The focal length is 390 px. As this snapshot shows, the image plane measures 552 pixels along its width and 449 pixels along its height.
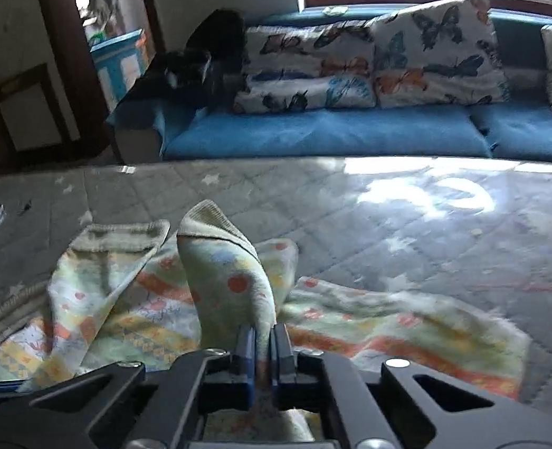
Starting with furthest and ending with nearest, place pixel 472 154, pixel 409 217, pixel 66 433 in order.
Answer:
1. pixel 472 154
2. pixel 409 217
3. pixel 66 433

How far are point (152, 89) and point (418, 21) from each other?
1131 millimetres

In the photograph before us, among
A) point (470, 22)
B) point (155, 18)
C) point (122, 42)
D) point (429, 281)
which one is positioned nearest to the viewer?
point (429, 281)

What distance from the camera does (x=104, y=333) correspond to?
0.859ft

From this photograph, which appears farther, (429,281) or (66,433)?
(429,281)

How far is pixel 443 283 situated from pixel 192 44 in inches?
70.26

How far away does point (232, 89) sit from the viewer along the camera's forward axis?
1.677m

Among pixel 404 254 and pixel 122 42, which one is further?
pixel 122 42

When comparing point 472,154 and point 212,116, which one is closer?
point 472,154

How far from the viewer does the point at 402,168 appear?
0.392 metres

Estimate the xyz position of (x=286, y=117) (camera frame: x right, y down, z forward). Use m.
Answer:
(0.043, -0.410, 1.472)

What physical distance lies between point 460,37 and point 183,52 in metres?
1.153

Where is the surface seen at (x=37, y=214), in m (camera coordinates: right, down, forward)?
(-0.309, -0.016, 0.444)

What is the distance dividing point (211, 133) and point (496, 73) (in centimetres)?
122.7

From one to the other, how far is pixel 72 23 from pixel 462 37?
2.349 m

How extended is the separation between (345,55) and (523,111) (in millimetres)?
795

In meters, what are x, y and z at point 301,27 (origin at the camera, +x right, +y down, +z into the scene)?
(0.124, -0.924, 1.681)

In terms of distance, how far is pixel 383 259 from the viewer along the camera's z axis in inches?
11.20

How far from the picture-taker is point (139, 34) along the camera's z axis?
3.151 m

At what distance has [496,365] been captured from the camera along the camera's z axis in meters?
0.190

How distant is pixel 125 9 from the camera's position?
361.3cm

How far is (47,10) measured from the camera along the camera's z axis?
1.962 m

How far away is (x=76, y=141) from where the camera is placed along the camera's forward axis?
2.505 meters
